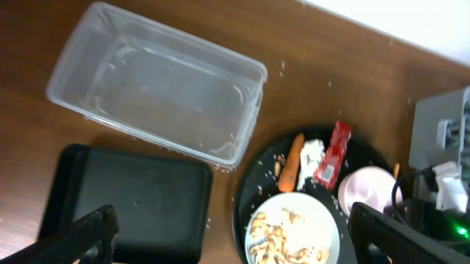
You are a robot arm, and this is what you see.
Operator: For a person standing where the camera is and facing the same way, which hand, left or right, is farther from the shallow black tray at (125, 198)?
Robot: Right.
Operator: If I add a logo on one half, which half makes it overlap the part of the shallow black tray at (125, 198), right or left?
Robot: Left.
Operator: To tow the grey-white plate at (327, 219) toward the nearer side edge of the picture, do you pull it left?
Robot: No.
